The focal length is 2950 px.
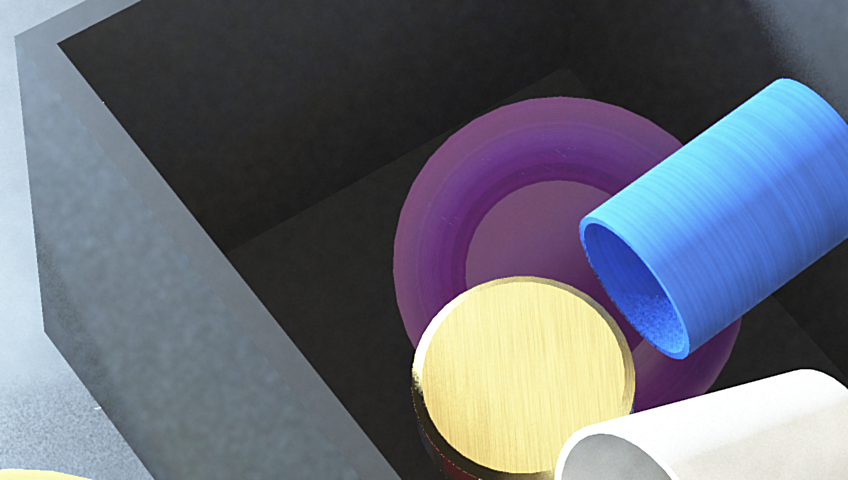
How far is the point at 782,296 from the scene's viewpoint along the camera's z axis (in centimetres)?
135.5

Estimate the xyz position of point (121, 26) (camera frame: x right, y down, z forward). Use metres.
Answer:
(-0.120, -0.085, 1.169)

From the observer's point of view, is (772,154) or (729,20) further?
(729,20)

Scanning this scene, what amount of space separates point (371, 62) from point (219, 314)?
24.4 centimetres

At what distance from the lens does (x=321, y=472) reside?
1.087 metres

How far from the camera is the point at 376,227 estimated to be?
137.2 cm

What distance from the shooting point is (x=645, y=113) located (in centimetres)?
138.3

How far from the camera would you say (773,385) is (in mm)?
1092

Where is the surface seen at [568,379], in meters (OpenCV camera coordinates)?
(0.055, 0.053, 1.115)

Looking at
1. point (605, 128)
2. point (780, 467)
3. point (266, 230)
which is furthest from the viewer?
point (266, 230)

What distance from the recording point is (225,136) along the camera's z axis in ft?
4.204

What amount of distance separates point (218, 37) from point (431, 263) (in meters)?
0.131

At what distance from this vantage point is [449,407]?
1.113 meters

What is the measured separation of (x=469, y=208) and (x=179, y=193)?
133 mm

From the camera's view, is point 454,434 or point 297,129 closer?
point 454,434

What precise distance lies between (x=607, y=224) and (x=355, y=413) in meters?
0.203

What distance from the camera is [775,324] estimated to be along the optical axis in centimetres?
135.4
